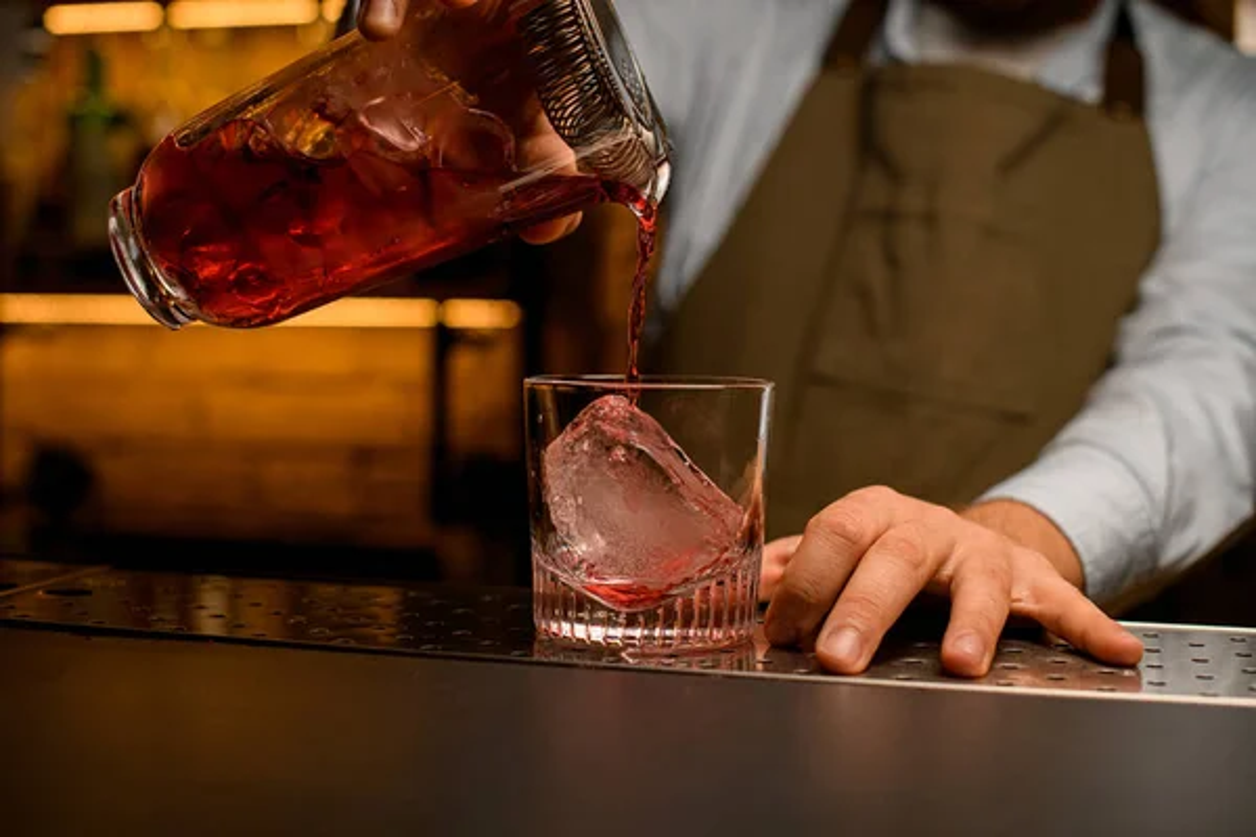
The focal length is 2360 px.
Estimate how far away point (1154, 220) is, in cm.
137.0
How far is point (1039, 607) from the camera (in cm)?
75.4
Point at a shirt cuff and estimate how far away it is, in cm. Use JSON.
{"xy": [1091, 513], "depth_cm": 111.8}
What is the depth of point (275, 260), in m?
0.745
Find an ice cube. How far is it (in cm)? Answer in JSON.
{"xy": [633, 507], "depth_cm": 70.9}
